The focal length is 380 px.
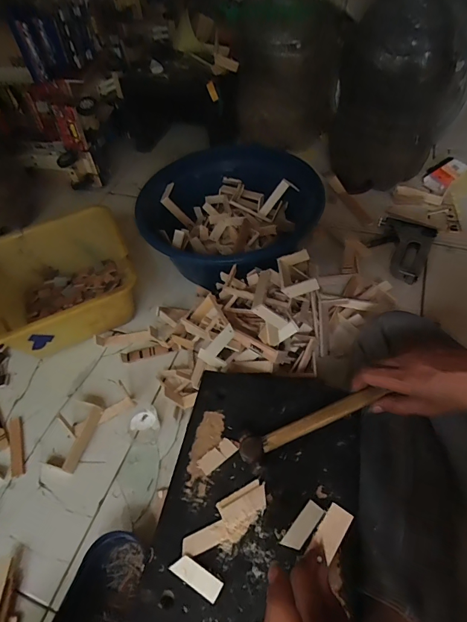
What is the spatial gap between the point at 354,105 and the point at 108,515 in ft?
2.728

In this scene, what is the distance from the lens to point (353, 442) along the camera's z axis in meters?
0.435

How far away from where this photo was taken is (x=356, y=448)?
1.419 ft

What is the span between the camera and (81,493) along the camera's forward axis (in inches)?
21.87

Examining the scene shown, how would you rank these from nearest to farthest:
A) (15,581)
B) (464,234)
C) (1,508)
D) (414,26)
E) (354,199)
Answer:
(15,581) < (1,508) < (414,26) < (464,234) < (354,199)

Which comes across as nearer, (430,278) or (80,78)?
(430,278)

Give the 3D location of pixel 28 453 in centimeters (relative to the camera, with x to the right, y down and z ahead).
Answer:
(-32.0, 22.3, 59.7)

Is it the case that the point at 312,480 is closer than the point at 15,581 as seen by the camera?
Yes

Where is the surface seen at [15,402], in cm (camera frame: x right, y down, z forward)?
(-37.2, 15.6, 65.3)

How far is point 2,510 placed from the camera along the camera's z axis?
1.816ft

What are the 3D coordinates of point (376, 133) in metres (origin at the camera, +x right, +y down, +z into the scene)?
(0.298, -0.369, 0.793)

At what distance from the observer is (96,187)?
99.0cm

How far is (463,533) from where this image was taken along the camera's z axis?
0.448 meters

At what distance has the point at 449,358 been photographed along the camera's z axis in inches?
15.52

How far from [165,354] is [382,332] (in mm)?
363

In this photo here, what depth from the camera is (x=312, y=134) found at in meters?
1.007

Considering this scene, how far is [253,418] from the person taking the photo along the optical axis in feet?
1.531

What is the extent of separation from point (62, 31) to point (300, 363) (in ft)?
2.649

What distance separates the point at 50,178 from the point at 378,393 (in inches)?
38.96

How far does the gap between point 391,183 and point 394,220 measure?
0.169 metres

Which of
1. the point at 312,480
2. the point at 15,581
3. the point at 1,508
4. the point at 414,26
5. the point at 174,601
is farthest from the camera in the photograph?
the point at 414,26

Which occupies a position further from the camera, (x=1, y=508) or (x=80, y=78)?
(x=80, y=78)

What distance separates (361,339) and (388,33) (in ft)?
1.669
